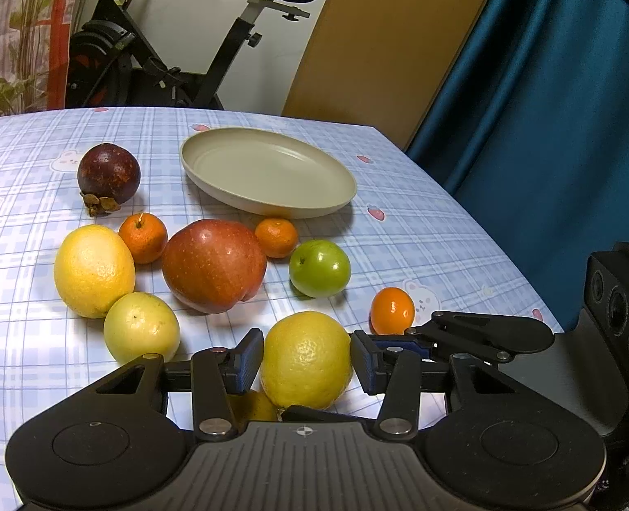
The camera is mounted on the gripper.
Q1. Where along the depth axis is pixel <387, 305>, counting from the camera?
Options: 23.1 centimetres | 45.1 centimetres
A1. 23.1 centimetres

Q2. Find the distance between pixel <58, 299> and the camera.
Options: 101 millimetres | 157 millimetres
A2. 157 millimetres

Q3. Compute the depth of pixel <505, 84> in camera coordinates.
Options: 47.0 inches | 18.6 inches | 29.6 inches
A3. 18.6 inches

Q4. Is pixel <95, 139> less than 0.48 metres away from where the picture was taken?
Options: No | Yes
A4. Yes

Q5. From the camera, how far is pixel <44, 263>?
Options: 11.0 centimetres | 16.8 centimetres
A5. 16.8 centimetres

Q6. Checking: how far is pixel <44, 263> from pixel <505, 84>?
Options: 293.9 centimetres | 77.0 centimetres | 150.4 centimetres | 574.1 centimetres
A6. 77.0 centimetres

